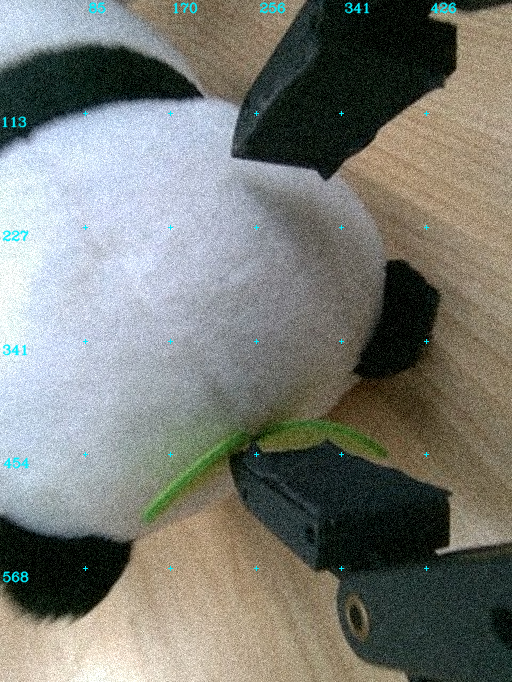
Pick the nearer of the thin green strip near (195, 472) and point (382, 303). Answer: thin green strip near (195, 472)
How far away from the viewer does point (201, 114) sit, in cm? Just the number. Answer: 12.8
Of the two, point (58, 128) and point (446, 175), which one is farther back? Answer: point (446, 175)
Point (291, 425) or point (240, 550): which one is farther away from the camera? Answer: point (240, 550)
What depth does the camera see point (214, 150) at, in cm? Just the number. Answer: 12.1
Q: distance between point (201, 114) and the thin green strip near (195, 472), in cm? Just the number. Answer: 9.5
